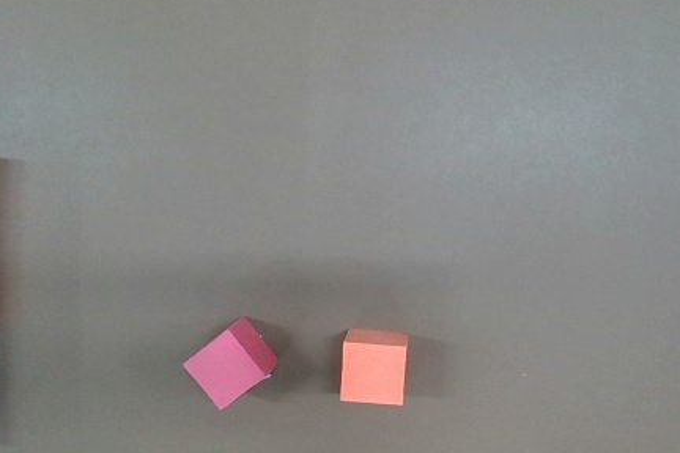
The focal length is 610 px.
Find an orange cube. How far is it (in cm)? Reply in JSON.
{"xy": [375, 356], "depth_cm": 58.7}
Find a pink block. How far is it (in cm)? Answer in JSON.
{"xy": [235, 360], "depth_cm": 58.5}
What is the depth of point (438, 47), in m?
0.598
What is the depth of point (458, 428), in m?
0.660
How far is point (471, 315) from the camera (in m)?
0.640
